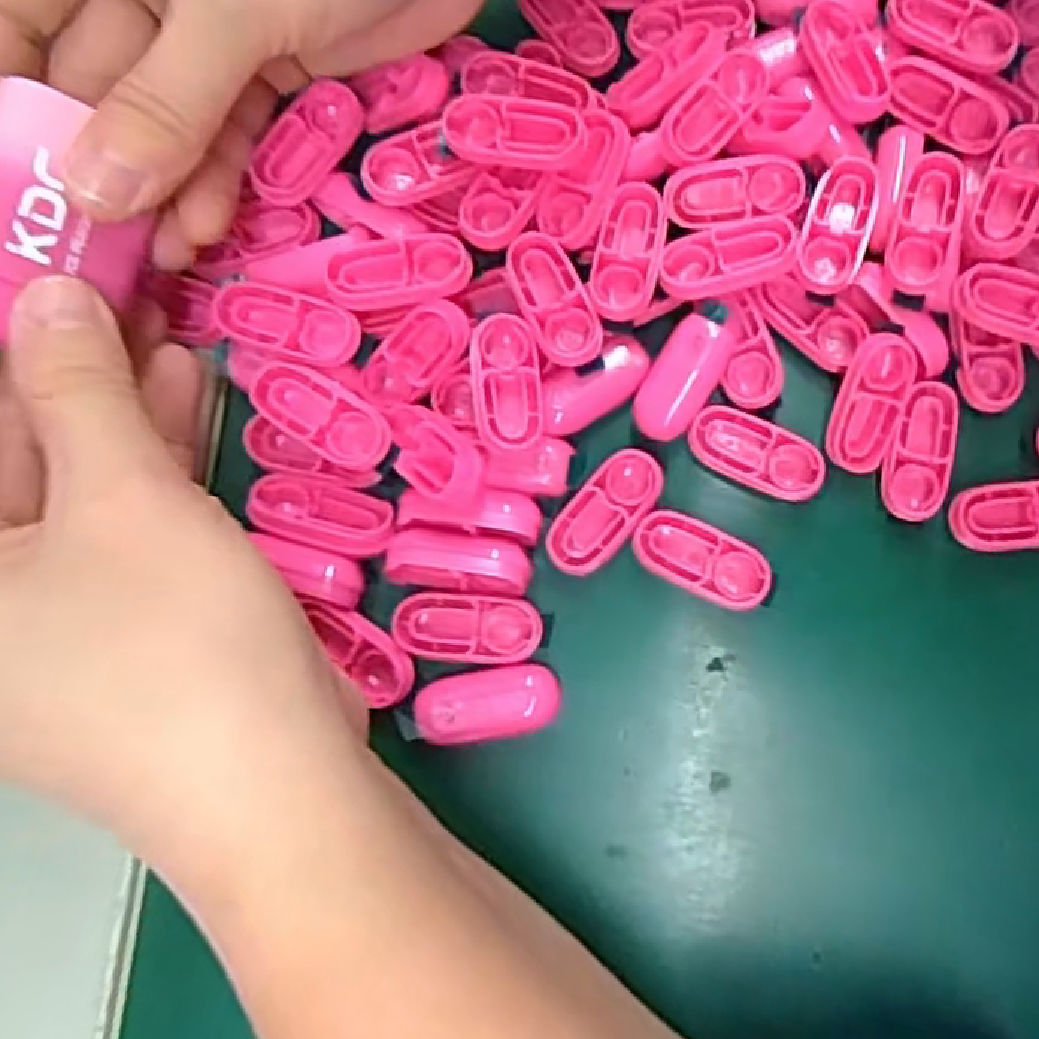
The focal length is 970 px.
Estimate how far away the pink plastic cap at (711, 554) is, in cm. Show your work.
Opposite edges: (636, 529), (770, 593)
Real span ≈ 3.6 cm
Apparent span = √((770 − 636)² + (593 − 529)²) = 148 px
Depth = focal length × real span ÷ apparent span = 970 × 3.6 ÷ 148 = 23.6 cm
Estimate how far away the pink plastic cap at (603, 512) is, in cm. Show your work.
Opposite edges: (655, 457), (555, 568)
Real span ≈ 3.6 cm
Apparent span = √((655 − 555)² + (568 − 457)²) = 149 px
Depth = focal length × real span ÷ apparent span = 970 × 3.6 ÷ 149 = 23.4 cm
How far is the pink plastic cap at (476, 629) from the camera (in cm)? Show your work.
Opposite edges: (391, 624), (544, 634)
Real span ≈ 3.6 cm
Apparent span = √((544 − 391)² + (634 − 624)²) = 153 px
Depth = focal length × real span ÷ apparent span = 970 × 3.6 ÷ 153 = 22.8 cm
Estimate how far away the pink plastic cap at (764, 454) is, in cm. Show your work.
Opposite edges: (692, 425), (823, 484)
Real span ≈ 3.5 cm
Apparent span = √((823 − 692)² + (484 − 425)²) = 144 px
Depth = focal length × real span ÷ apparent span = 970 × 3.5 ÷ 144 = 23.6 cm
